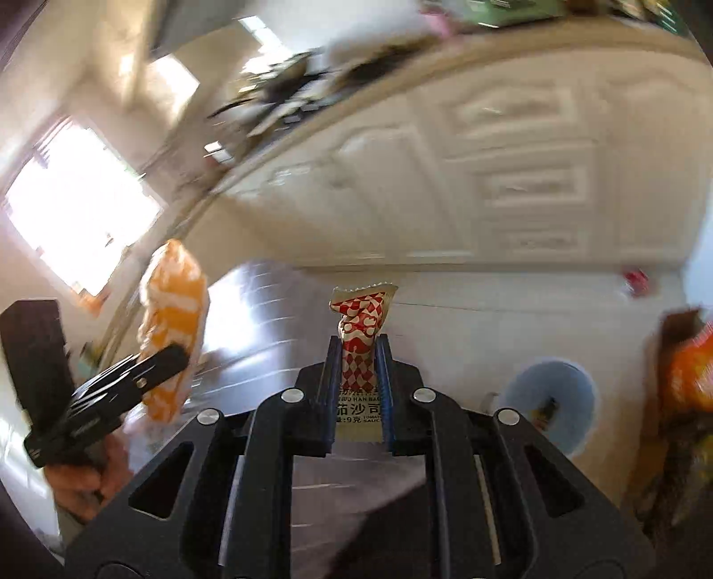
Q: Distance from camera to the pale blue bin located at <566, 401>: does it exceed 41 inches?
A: nope
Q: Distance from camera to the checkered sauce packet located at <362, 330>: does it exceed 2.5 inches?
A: yep
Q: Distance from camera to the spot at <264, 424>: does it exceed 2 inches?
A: yep
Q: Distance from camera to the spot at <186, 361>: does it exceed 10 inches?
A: nope
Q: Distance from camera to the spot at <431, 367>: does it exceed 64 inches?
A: nope
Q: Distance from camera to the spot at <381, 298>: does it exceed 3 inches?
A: yep
